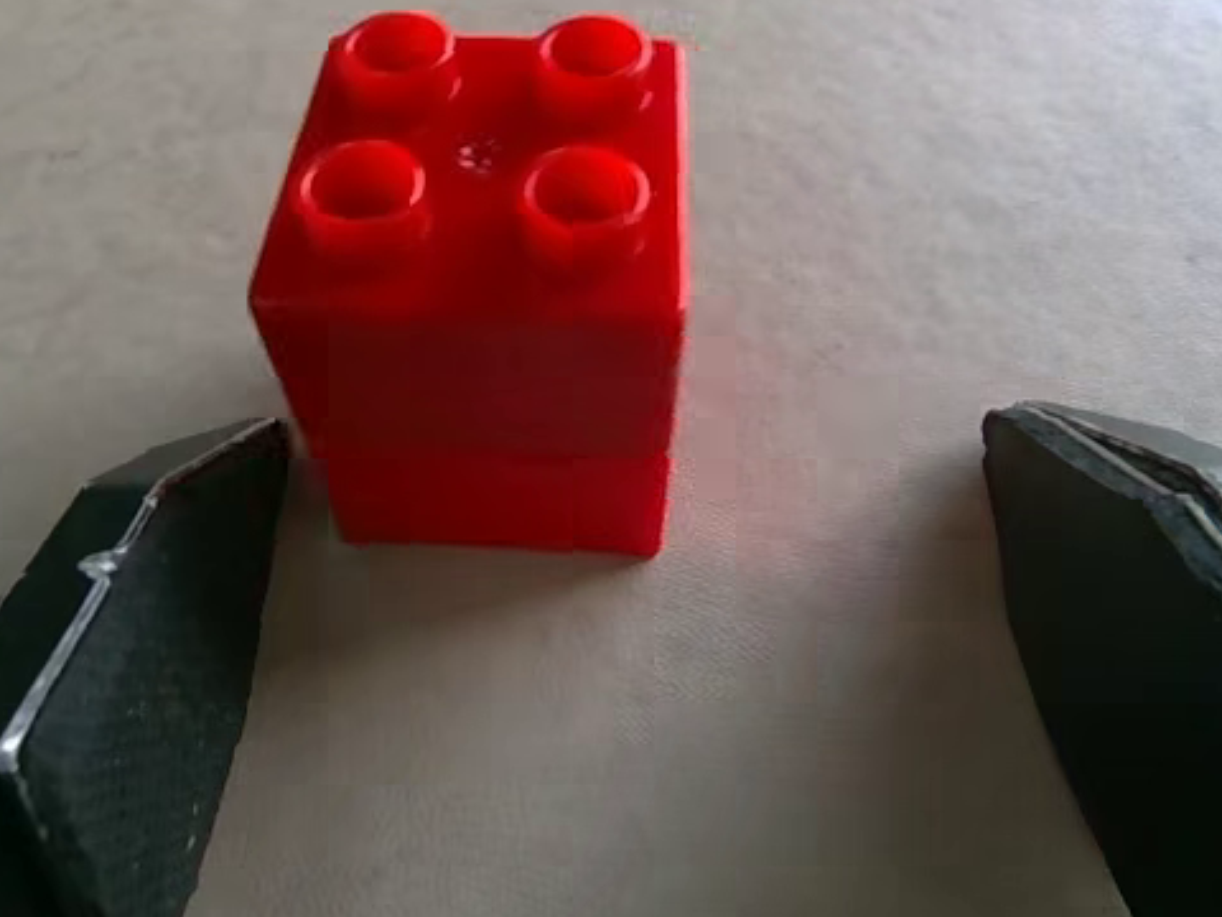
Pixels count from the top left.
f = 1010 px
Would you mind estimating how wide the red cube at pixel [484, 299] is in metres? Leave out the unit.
0.032
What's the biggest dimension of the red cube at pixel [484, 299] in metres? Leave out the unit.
0.046
